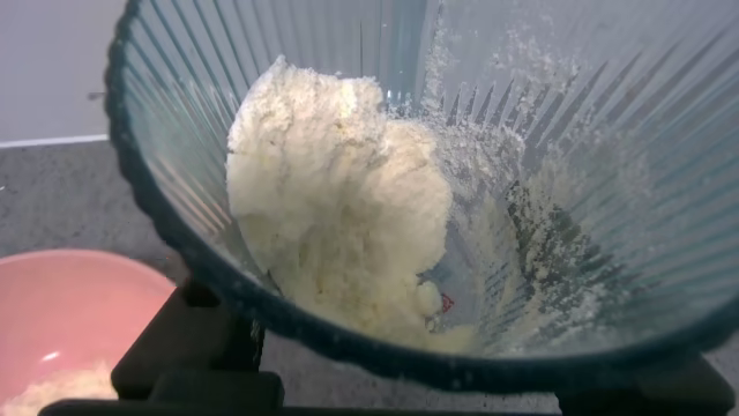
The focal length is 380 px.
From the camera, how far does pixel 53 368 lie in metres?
0.18

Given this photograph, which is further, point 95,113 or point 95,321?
point 95,113

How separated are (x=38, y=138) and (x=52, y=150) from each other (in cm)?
1.1

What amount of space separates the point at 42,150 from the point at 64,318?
17.3 cm

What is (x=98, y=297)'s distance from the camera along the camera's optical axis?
16.5cm

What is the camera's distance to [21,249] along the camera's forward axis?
0.764 ft

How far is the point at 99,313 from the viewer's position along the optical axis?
0.559 feet

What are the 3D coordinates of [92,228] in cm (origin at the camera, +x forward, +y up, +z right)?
(24.7, -1.1, -18.2)

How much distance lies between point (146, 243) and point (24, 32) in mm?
139

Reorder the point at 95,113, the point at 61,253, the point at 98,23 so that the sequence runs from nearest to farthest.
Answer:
the point at 61,253 → the point at 98,23 → the point at 95,113

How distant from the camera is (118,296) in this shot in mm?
164

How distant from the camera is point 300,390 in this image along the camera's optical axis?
8.09 inches

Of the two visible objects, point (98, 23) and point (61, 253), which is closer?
point (61, 253)

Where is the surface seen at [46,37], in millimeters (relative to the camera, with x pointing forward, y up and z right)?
(221, 104, -191)

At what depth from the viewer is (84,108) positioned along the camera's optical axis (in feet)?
0.85

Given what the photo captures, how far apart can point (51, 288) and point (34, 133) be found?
171mm

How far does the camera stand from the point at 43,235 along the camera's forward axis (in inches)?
9.41
